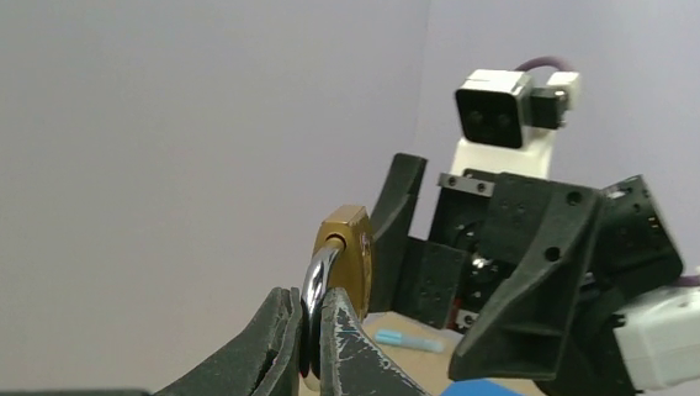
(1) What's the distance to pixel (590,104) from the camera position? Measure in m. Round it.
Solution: Approx. 0.74 metres
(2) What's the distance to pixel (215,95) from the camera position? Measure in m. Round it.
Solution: Approx. 0.62 metres
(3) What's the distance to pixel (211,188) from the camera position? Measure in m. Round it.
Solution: Approx. 0.65 metres
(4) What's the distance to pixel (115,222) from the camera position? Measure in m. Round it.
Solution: Approx. 0.57 metres
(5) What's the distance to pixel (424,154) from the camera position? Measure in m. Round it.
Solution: Approx. 0.94 metres
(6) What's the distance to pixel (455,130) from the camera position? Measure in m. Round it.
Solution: Approx. 0.89 metres
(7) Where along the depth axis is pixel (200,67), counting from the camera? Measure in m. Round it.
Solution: Approx. 0.59 metres
